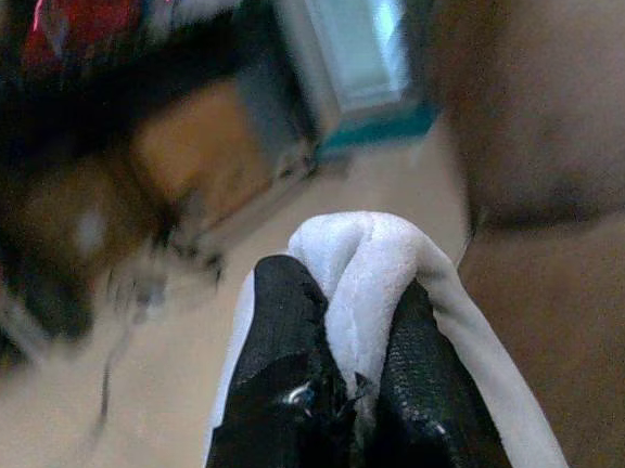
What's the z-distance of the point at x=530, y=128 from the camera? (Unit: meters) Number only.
0.368

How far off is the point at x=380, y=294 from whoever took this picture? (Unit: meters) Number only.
0.065

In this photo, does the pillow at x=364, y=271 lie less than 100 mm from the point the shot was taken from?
Yes.

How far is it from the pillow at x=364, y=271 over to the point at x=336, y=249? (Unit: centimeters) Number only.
0.8

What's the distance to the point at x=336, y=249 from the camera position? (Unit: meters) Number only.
0.075

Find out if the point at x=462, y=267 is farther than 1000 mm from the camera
No.

